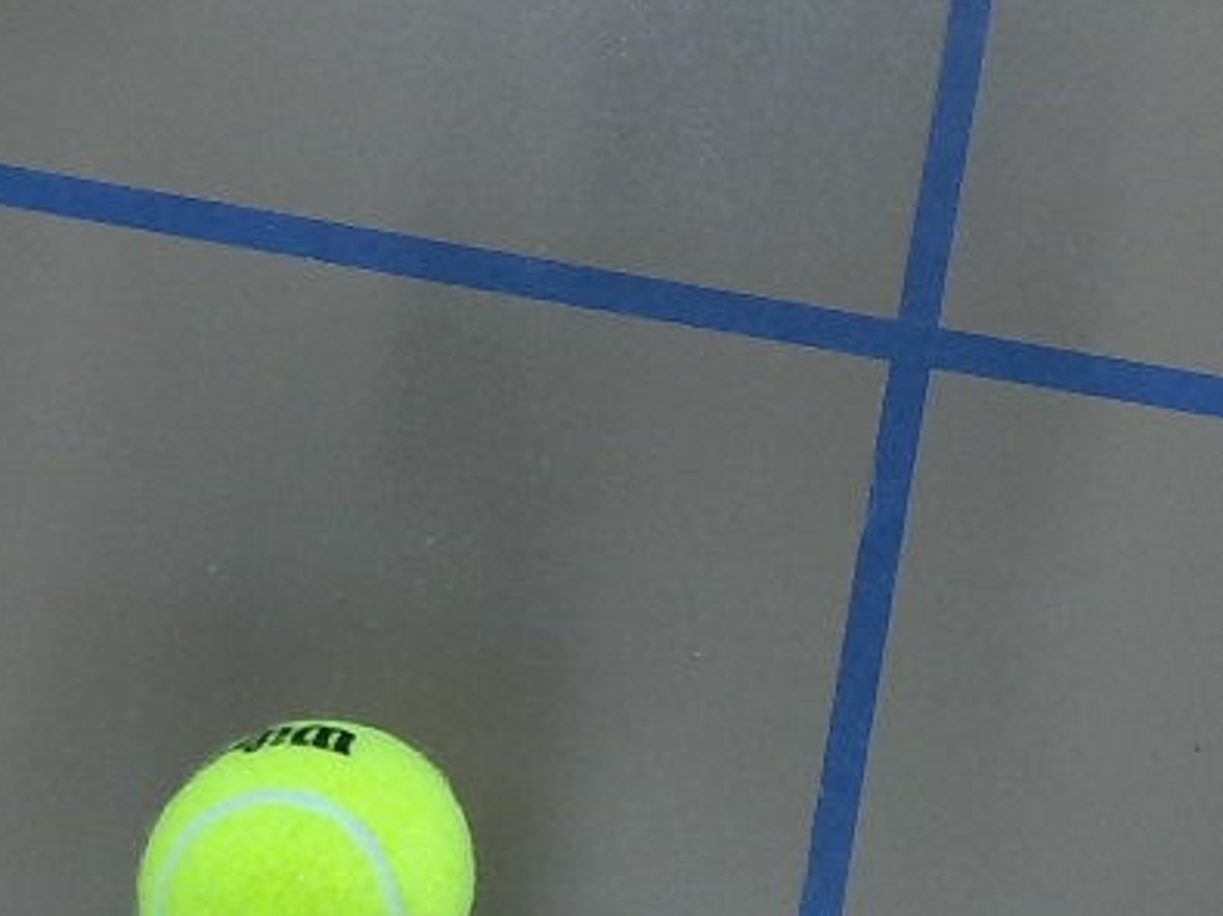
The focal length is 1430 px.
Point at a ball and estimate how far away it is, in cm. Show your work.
Pixel: (304, 880)
Edges: (137, 888), (472, 888)
Apparent span = 472 - 137 = 335 px
Actual span ~ 6.7 cm
Depth = focal length * actual span / apparent span = 1430 * 6.7 / 335 = 28.6 cm
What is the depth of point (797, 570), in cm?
34.6
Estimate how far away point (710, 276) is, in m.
0.352
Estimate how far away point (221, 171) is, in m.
0.354
